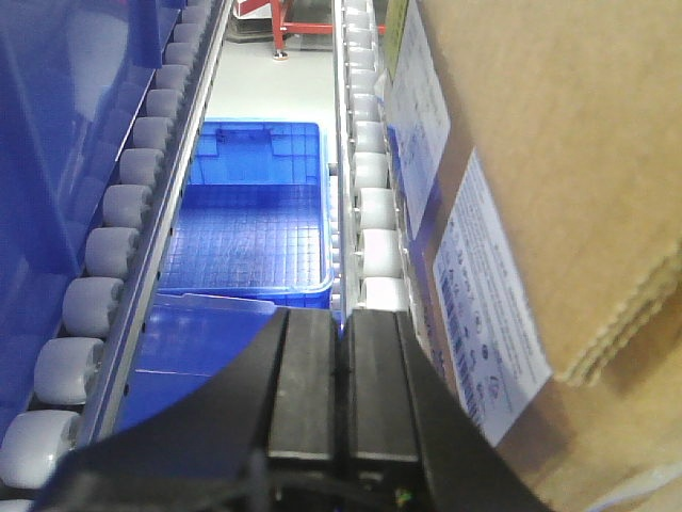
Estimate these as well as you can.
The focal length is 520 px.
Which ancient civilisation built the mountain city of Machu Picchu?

Machu Picchu was built by the Inca civilisation.

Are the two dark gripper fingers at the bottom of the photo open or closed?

Closed

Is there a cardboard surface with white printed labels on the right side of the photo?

Yes, there is brown cardboard with white printed labels on the right.

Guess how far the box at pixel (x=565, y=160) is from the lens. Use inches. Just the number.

4.5

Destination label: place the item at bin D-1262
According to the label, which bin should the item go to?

The item should go to bin D-1262.

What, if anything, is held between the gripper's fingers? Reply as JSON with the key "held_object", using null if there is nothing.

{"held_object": null}

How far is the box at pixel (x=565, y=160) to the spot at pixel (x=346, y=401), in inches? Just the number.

2.7

